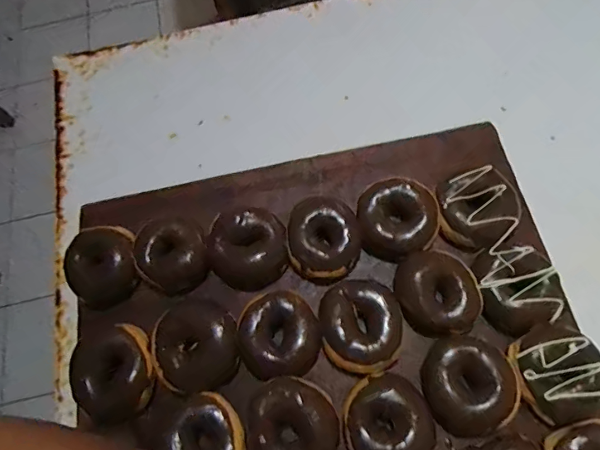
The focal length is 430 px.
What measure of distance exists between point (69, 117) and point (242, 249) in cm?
35.4

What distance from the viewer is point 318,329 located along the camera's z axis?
1.549 ft

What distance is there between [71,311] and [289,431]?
12.03 inches

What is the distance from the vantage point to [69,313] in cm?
53.2

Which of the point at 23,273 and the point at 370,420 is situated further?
the point at 23,273

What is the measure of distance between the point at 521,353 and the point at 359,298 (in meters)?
0.174

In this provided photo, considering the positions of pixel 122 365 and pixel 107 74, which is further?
pixel 107 74

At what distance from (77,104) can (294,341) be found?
1.603 feet

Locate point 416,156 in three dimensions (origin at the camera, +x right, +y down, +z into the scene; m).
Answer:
(0.153, -0.090, 0.561)

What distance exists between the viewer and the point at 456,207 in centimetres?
50.4

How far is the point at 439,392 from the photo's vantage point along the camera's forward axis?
0.443 metres

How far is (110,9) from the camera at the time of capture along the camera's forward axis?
154.0 cm

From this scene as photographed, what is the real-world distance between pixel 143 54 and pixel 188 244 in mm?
339

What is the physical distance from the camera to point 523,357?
1.488 feet

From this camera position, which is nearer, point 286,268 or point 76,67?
point 286,268

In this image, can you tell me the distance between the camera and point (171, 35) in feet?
2.245

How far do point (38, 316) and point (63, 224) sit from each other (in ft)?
3.466

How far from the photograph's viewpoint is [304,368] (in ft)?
1.562

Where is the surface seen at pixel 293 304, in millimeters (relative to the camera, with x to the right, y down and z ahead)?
(-7, 90, 482)

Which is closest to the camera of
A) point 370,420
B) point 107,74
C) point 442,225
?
point 370,420

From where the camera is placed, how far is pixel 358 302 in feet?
1.583

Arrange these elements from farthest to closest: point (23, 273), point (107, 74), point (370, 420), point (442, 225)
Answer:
point (23, 273), point (107, 74), point (442, 225), point (370, 420)

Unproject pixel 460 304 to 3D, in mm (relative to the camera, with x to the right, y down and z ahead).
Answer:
(176, 87, 468)
